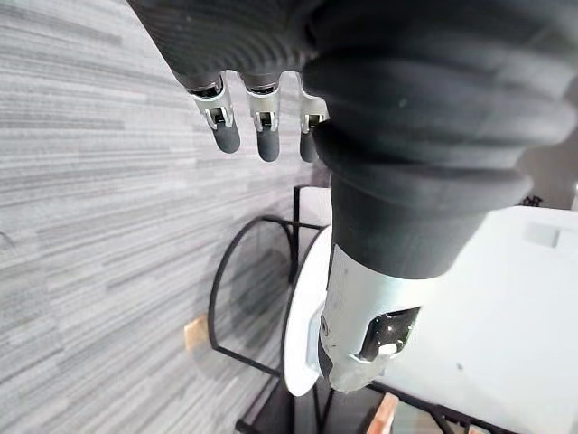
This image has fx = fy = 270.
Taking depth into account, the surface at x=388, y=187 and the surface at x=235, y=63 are 0.07 m apart.
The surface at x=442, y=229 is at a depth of 0.07 m.
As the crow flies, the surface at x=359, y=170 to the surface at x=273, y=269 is 1.41 m.
